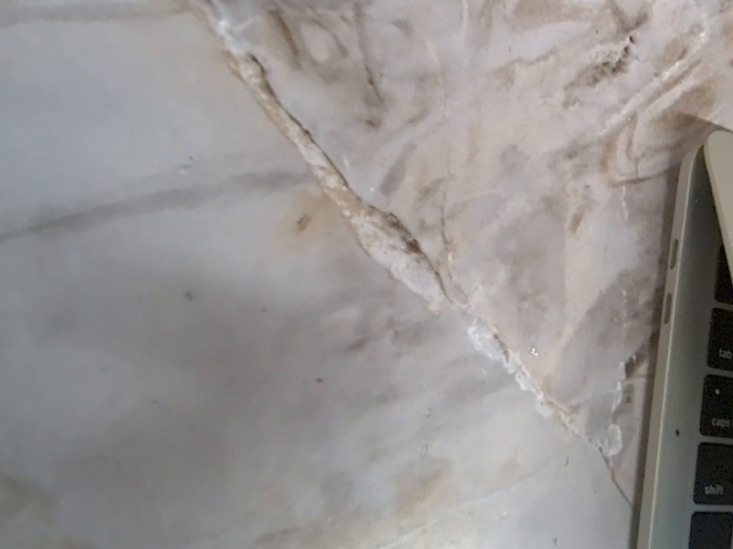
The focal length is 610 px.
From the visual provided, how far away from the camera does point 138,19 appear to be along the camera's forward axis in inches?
5.45

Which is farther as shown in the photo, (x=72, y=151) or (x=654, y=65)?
(x=654, y=65)

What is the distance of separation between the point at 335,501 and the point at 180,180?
0.073 meters

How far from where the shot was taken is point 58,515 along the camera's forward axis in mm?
133

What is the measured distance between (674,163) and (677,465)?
0.274 ft

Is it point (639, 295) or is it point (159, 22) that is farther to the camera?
point (639, 295)

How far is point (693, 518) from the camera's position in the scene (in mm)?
161

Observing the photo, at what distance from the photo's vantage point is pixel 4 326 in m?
0.132

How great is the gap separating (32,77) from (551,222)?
11.4 centimetres

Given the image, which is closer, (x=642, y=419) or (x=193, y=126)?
(x=193, y=126)

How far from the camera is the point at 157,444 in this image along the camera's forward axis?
13.7 centimetres

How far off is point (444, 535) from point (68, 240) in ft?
0.328

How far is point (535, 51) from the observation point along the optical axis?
0.159 metres

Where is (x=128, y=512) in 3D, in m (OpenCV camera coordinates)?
(-0.044, 0.044, 0.136)

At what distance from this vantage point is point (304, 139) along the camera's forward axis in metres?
0.145

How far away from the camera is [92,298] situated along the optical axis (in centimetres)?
13.5

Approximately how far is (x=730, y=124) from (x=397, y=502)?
146mm

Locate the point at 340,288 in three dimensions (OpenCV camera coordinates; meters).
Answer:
(-0.004, 0.003, 0.146)

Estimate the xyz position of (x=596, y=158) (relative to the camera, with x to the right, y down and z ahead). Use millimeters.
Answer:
(65, -31, 162)

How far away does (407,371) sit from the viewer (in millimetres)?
149

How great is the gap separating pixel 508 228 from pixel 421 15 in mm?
54
